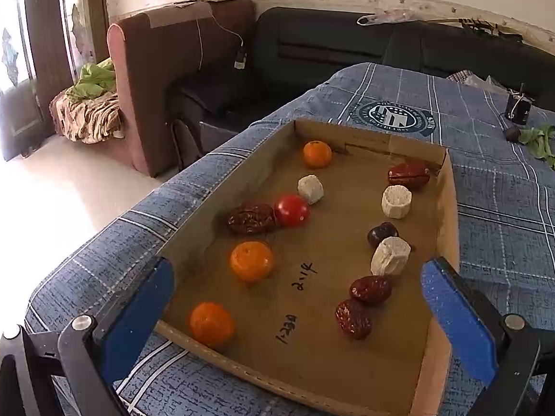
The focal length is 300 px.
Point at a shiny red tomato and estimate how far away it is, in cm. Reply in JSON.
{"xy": [293, 209], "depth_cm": 25.3}
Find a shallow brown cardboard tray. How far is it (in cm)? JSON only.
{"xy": [389, 378], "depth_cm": 15.0}
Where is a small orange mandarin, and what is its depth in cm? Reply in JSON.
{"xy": [213, 326], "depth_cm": 16.2}
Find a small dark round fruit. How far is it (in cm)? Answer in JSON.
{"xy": [386, 229], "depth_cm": 23.6}
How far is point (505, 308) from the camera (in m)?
0.18
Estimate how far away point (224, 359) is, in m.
0.13
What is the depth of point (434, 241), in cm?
25.1
